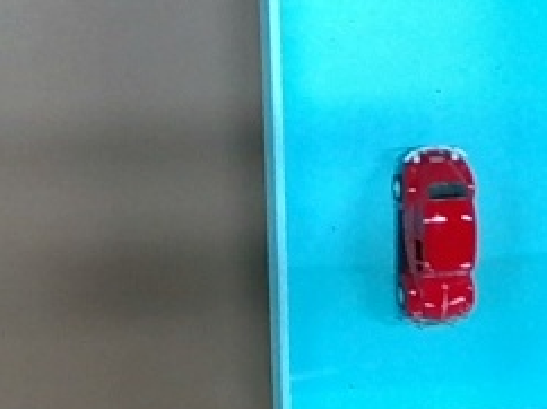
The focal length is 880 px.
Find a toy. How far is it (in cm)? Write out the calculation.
Position in the image: (435, 188)
Endpoints: (432, 147), (439, 321)
Span in pixels = sqrt((439 - 432)**2 + (321 - 147)**2) = 174 px
Physical span ~ 10.7 cm
Depth = focal length * physical span / span in pixels = 880 * 10.7 / 174 = 54.1 cm
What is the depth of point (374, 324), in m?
0.571
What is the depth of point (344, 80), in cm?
54.1
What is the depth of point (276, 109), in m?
0.447
